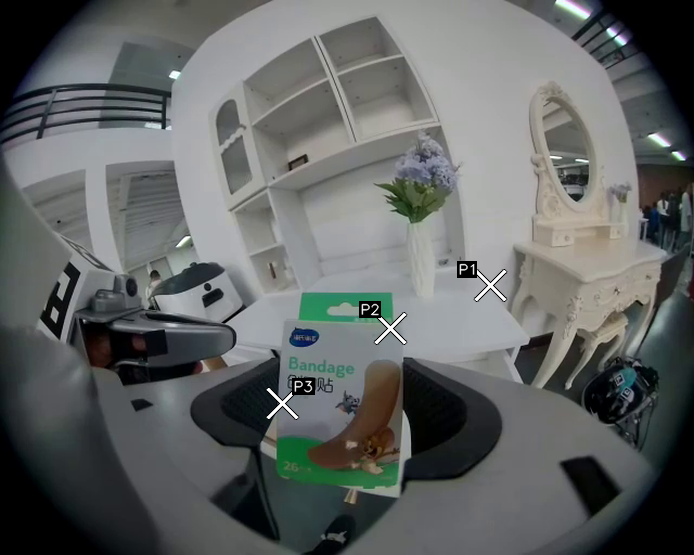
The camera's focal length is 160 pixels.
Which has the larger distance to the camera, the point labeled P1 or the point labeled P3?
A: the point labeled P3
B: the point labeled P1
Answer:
B
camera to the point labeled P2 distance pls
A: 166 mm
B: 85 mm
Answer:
B
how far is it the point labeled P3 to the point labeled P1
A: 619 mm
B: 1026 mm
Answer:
B
